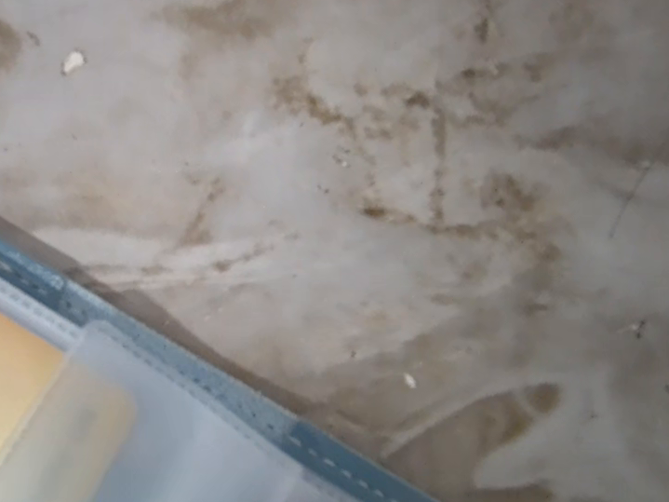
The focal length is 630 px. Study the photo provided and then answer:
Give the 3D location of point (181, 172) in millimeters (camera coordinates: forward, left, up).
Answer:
(103, 26, 12)

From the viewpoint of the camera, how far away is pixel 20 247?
96 millimetres

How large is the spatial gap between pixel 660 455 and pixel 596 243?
0.04 metres

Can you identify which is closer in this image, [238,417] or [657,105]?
[238,417]

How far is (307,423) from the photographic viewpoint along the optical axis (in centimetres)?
10.6

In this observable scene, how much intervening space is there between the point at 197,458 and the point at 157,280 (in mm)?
28

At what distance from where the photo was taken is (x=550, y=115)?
0.12 meters

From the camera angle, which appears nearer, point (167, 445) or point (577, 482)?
point (167, 445)

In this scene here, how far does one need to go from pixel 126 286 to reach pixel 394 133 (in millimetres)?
51

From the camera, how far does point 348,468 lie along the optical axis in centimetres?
10.6

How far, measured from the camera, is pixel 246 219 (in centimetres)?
10.5

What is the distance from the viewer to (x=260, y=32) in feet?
0.35

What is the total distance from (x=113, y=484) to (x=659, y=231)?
10.2cm

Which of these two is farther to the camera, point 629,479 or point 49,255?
point 629,479

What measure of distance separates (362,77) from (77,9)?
0.05 metres

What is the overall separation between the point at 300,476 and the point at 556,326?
0.05 meters

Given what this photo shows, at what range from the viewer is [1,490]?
0.285 ft

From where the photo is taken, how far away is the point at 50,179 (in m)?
0.10

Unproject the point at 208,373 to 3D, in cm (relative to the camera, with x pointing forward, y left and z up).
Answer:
(10.2, 2.2, -1.9)

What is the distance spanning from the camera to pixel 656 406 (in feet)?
0.40

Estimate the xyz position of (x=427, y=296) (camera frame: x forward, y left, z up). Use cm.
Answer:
(11.3, -1.5, -0.8)
